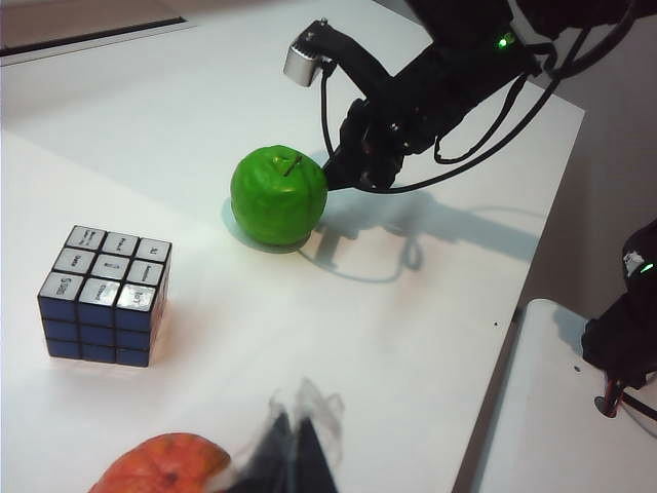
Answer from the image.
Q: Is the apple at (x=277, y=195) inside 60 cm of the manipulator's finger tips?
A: yep
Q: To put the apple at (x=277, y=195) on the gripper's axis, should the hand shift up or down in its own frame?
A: down
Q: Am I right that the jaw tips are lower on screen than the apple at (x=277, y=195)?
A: yep
